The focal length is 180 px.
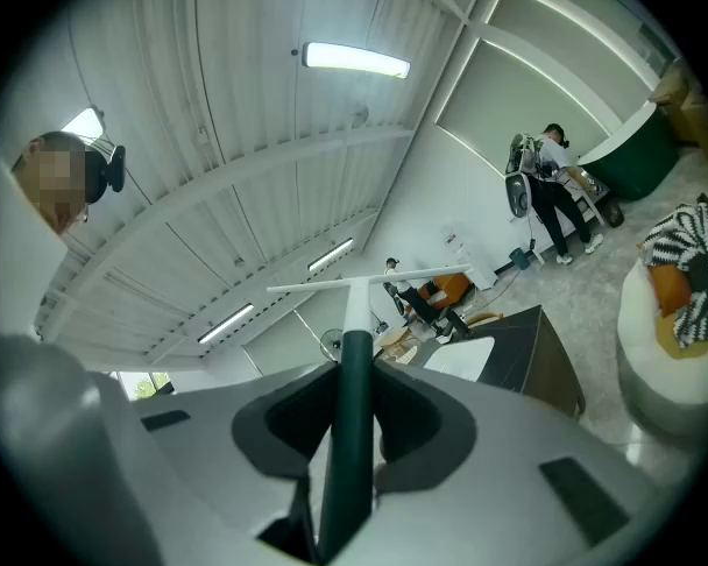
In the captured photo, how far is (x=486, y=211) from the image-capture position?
2219 mm

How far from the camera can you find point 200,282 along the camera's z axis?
6.410ft

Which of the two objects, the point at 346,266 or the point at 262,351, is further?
the point at 346,266

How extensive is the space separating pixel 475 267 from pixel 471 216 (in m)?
0.853

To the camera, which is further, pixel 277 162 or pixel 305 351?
pixel 305 351

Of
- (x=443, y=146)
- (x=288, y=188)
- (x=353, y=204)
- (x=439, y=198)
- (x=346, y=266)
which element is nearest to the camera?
(x=288, y=188)

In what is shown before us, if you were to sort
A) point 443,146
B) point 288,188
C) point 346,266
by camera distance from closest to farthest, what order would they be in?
point 288,188
point 443,146
point 346,266

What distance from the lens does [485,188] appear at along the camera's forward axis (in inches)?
80.49

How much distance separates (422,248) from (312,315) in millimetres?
3240

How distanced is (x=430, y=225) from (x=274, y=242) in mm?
2839

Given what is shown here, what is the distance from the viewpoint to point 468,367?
2.001 feet

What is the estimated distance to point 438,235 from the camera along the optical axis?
10.320ft

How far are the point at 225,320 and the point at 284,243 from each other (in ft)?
5.444

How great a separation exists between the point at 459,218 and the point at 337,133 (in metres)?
2.333

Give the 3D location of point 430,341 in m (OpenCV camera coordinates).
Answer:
(0.514, 0.401, 1.103)

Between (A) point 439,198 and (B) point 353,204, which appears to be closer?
(A) point 439,198

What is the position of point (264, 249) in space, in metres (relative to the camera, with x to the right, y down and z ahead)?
(-1.365, -0.502, 2.491)

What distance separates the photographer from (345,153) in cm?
191.9

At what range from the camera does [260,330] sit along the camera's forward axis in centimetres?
413.5

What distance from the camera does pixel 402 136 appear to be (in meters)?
2.294

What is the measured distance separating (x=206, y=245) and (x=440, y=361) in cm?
244.0

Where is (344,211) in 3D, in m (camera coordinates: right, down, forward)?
(-0.190, -1.366, 3.184)

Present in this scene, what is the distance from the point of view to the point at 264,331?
4263mm
